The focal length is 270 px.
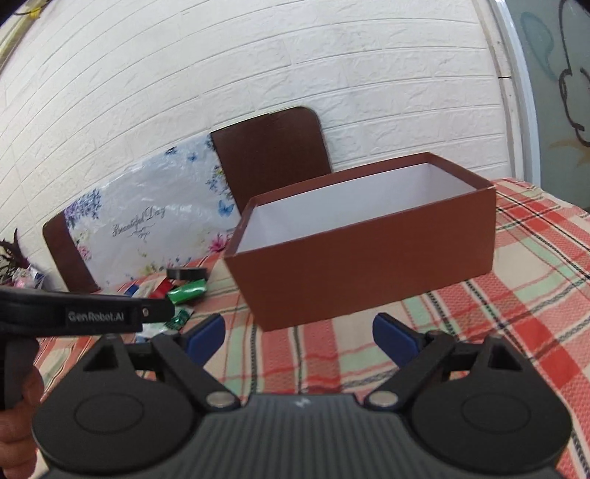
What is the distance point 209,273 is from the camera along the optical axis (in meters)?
0.451

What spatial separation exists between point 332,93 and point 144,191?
1.380 feet

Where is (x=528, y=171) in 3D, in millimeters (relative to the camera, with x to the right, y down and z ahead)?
(559, -205, 480)

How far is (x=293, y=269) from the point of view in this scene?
0.797ft

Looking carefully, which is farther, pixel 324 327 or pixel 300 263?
pixel 324 327

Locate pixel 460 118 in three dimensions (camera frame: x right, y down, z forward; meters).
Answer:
(0.340, -0.293, 0.464)

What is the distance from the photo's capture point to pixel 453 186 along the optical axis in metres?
0.290

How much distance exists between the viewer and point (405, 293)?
26.1 cm

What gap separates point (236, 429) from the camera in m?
0.046

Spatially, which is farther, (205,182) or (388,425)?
(205,182)

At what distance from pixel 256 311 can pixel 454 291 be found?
20.4 cm

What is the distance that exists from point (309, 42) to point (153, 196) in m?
0.434

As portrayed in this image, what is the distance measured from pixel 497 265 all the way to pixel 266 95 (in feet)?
1.527

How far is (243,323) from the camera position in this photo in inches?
12.24

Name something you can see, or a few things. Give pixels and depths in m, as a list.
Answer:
- floral plastic sheet (147, 221): 0.516 m

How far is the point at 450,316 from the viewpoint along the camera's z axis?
0.736 ft

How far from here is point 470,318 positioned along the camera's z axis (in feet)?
0.693
